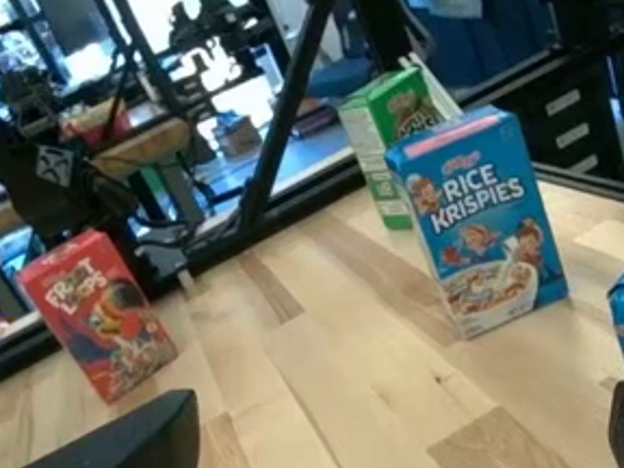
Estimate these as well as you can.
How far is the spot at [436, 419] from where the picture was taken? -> 38.2 cm
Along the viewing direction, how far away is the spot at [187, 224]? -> 87.6 cm
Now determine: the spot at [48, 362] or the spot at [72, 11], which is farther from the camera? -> the spot at [72, 11]
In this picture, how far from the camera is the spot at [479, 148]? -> 40.5 cm
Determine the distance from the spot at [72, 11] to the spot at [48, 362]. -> 228.4 cm
